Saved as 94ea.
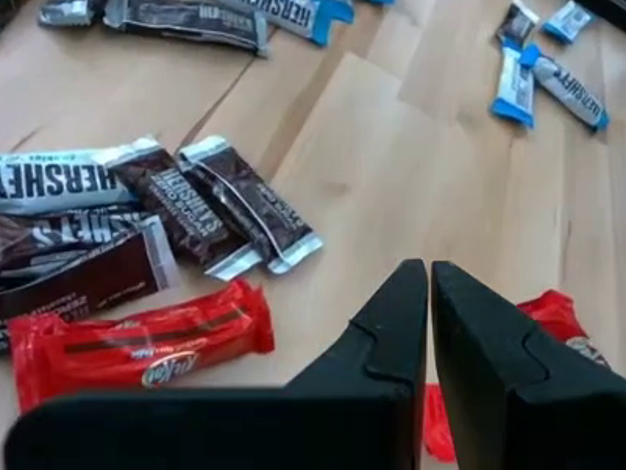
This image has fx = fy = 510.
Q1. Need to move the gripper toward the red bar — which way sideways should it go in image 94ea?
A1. left

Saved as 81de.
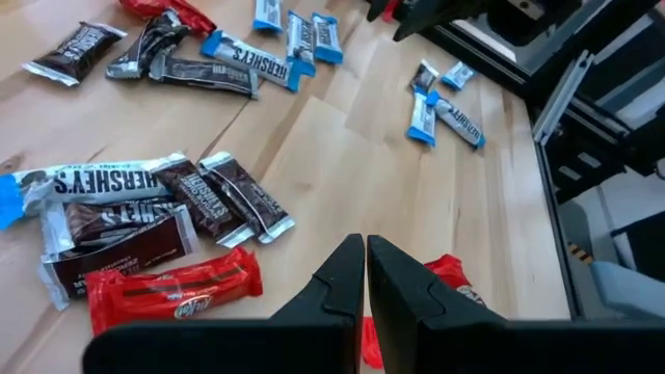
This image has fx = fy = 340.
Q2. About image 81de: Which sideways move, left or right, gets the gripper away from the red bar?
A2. right

